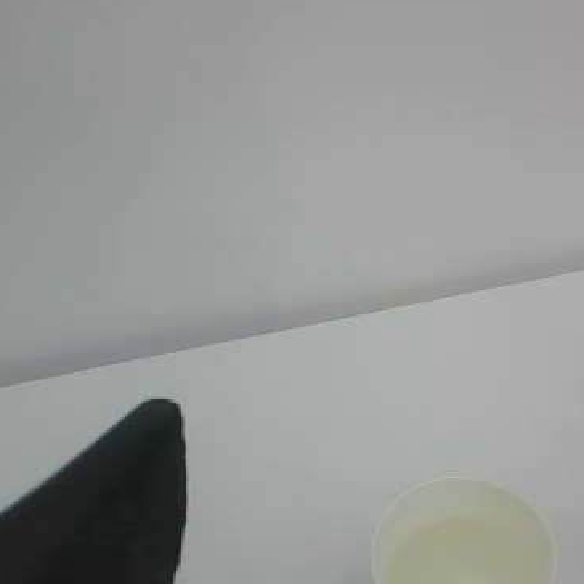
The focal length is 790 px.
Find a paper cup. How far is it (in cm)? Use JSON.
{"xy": [462, 559], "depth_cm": 36.2}
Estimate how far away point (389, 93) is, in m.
0.51
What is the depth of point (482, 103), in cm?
53.1
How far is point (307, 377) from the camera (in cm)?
53.3
